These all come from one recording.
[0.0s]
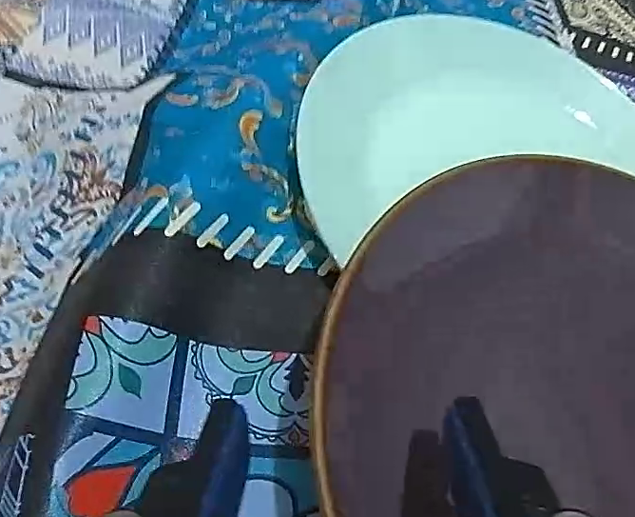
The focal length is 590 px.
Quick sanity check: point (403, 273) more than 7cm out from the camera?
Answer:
Yes
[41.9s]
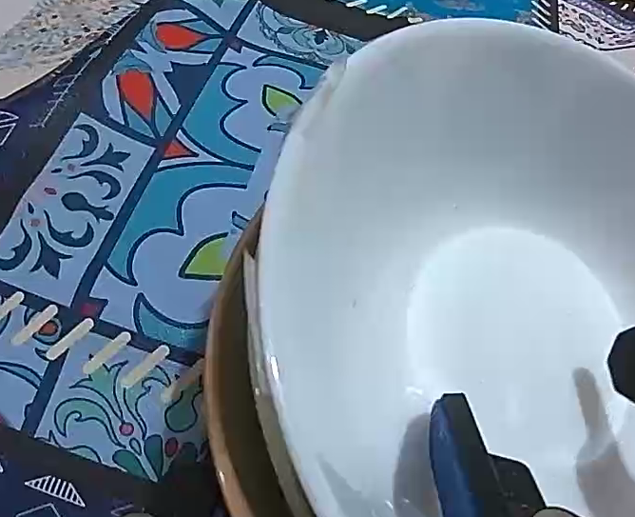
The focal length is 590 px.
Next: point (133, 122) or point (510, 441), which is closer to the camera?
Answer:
Point (510, 441)
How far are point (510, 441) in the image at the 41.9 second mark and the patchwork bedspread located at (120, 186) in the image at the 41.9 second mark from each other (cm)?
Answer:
12.7cm
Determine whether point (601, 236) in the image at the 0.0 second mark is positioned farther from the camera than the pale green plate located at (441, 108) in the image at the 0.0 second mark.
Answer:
No
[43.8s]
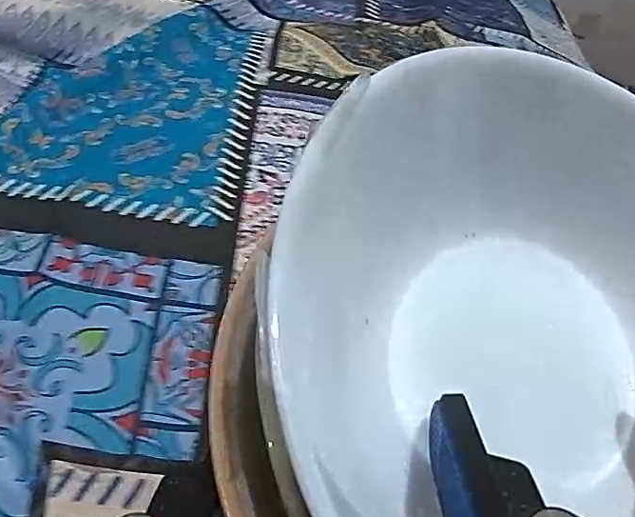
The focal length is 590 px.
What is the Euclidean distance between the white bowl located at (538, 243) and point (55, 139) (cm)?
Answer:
30.5cm
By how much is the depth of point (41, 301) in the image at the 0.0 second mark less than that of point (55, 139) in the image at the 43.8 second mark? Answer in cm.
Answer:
13.9cm
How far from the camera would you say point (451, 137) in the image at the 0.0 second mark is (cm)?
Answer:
22.5cm
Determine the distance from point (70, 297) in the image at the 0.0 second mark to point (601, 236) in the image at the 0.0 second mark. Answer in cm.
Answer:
17.0cm
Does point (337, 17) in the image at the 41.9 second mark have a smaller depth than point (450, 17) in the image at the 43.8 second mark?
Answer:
Yes
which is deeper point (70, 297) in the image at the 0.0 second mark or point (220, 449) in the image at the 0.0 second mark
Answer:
Point (70, 297) in the image at the 0.0 second mark
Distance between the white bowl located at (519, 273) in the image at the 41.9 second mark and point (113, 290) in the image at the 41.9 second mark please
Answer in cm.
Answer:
10.5cm
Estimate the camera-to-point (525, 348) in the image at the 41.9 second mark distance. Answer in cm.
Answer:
14.0cm
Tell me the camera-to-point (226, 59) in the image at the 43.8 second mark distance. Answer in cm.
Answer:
44.8cm
